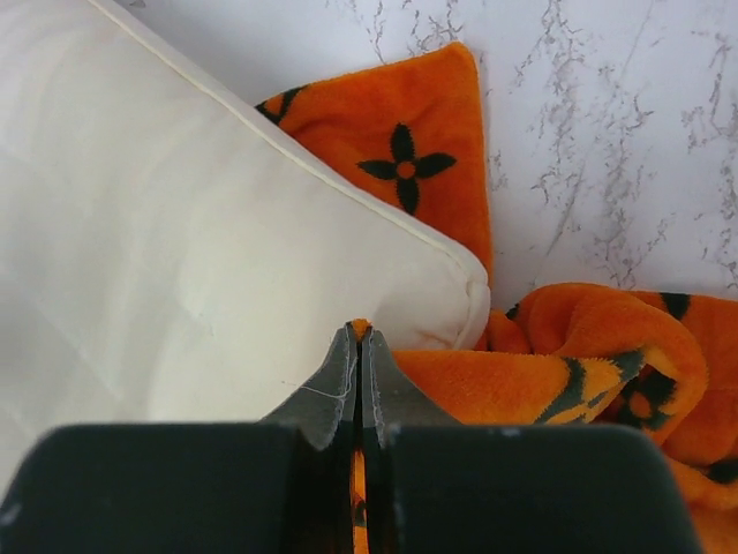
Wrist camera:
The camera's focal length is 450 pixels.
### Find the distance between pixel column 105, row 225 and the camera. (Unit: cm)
20.9 centimetres.

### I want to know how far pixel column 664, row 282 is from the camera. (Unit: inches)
8.9 inches.

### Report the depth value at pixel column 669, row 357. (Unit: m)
0.166 metres.

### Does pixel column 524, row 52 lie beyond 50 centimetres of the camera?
No.

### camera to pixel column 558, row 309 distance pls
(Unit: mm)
202 millimetres.

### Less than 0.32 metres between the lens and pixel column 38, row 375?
Yes.

